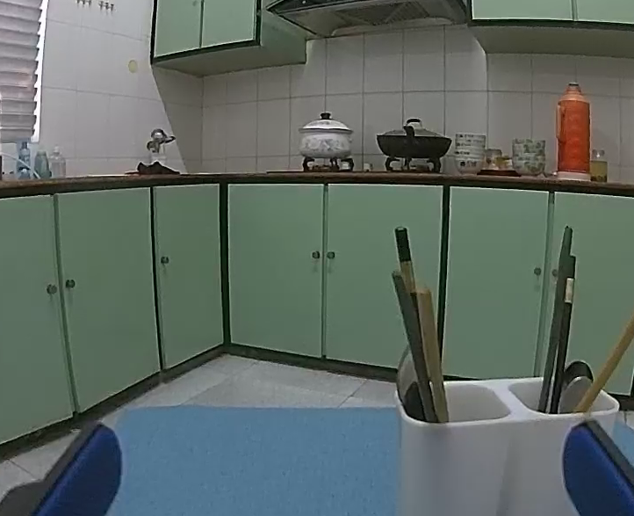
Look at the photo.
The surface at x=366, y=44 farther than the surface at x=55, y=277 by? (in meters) 1.00m
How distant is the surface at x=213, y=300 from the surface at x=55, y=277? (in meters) 0.88m
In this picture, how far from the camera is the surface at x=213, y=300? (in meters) 2.29m
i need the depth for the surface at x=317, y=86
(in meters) 2.64m
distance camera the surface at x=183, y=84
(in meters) 2.80m
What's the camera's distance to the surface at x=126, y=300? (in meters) 1.79m
